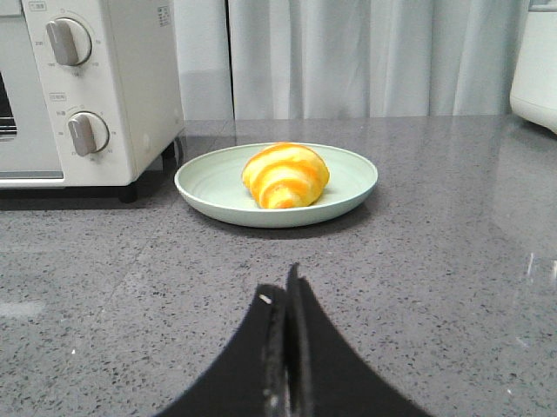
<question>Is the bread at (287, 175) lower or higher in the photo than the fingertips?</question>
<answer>Higher.</answer>
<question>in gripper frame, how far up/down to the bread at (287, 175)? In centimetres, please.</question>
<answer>Down 4.3 cm.</answer>
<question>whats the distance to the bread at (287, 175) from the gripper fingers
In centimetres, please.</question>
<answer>Around 26.6 cm.</answer>
